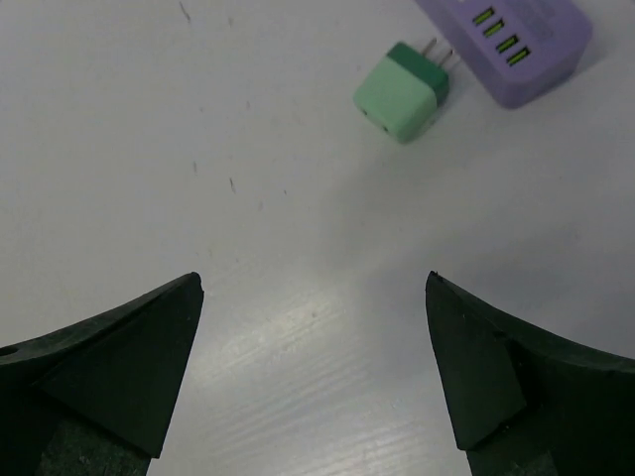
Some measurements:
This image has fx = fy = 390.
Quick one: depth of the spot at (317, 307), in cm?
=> 25.2
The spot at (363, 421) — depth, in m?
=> 0.235
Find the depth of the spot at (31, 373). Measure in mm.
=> 64
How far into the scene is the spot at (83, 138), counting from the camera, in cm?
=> 33.3
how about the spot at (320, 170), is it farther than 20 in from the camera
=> No.
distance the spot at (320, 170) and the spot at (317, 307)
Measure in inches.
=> 3.6
